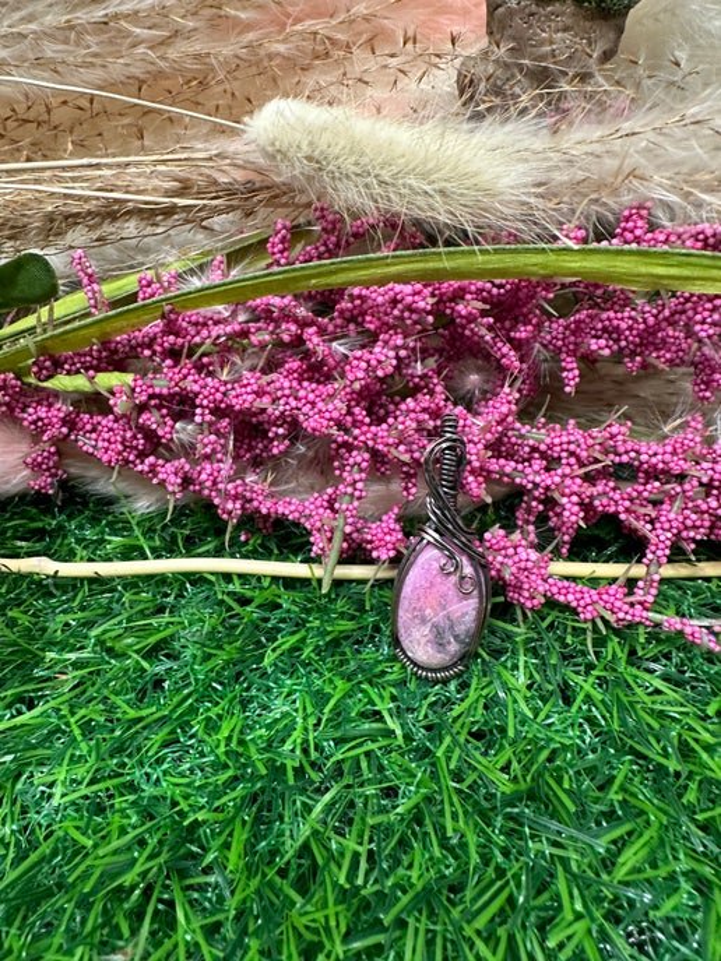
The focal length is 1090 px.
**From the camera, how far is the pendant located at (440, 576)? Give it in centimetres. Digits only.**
21.4

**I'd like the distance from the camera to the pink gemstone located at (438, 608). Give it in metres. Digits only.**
0.212

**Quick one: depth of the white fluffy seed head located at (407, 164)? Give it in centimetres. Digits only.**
20.9

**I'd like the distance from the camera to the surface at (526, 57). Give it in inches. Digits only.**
8.6

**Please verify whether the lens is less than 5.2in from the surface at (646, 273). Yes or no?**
No.

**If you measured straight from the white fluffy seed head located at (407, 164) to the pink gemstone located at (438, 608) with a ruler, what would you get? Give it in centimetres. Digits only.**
8.6

